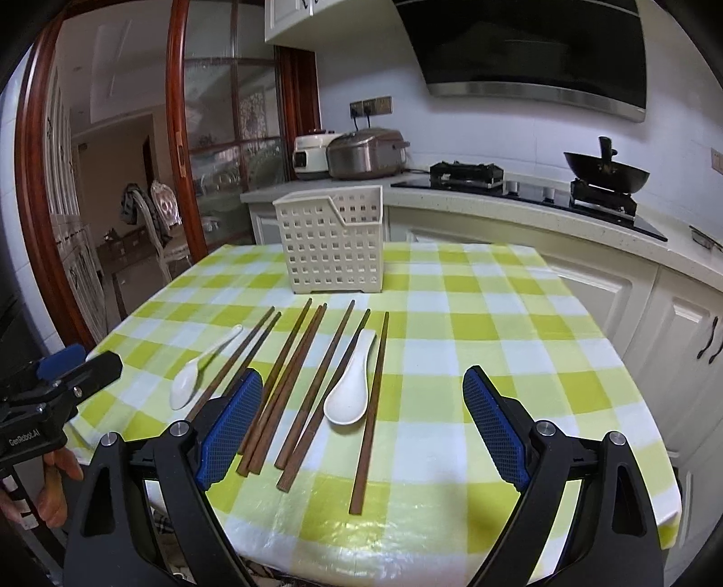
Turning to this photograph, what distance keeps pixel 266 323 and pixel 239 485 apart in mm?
232

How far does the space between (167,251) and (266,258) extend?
6.408 ft

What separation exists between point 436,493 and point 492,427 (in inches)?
4.75

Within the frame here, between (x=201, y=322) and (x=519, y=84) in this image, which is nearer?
(x=201, y=322)

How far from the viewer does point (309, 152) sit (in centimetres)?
114.0

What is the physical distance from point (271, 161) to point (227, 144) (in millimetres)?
317

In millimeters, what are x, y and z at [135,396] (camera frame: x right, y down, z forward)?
(-279, 120, 240)

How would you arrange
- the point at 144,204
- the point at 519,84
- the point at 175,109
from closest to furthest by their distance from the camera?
the point at 519,84, the point at 175,109, the point at 144,204

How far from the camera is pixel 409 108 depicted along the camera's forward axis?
1078 millimetres

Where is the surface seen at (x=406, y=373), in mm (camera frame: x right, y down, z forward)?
(43, 75, 271)

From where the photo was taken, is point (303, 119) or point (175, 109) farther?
point (303, 119)

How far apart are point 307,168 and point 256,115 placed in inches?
20.69

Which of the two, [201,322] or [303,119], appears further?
[303,119]

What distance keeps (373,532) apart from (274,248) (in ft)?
2.054

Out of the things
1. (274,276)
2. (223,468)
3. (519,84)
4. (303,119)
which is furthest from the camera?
(303,119)

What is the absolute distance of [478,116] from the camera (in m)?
0.917

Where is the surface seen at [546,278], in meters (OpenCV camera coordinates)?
(0.329, -0.036, 0.423)

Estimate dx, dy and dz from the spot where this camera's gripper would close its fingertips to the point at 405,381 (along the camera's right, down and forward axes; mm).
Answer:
(40, 44, 133)

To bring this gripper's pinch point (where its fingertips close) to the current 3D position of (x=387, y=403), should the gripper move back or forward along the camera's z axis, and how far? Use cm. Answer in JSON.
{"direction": "forward", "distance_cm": 11.1}

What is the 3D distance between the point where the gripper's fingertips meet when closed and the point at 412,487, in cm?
11.3

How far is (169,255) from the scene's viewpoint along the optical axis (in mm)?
1900

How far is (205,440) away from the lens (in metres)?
0.068

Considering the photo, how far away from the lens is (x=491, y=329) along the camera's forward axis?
1.046 feet

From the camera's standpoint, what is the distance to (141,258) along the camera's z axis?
11.704ft

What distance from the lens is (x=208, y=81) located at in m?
0.904

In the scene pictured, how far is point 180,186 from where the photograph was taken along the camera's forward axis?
0.998 meters

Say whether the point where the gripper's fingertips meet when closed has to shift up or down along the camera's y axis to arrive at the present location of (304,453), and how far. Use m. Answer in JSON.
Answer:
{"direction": "down", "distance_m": 0.088}
